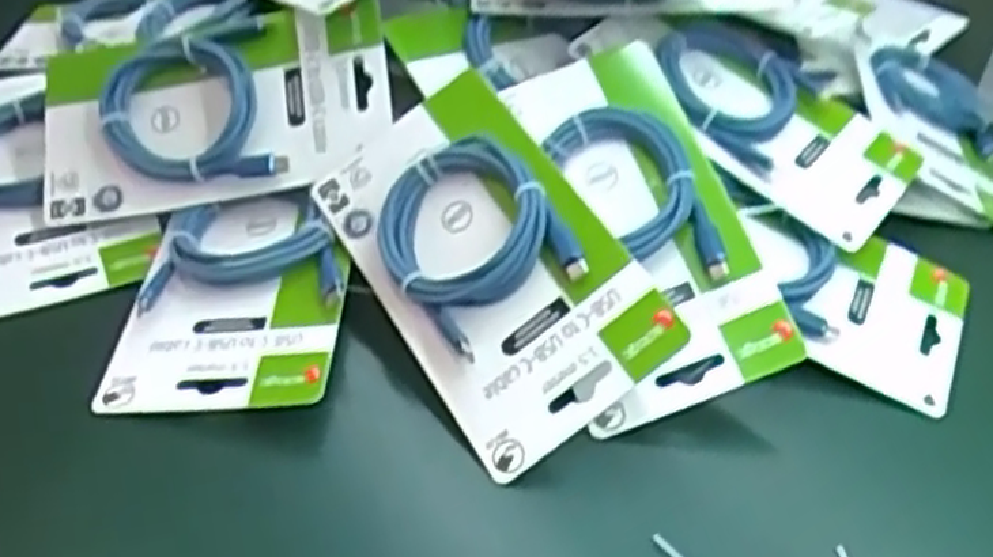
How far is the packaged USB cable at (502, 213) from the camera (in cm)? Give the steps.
Edge pixels: (385, 132), (598, 414)
True span ≈ 15.5 cm
Span in the image = √((598 − 385)² + (414 − 132)²) = 353 px
Focal length ≈ 1010 px
Depth = focal length × true span / span in the image = 1010 × 15.5 / 353 = 44.3 cm
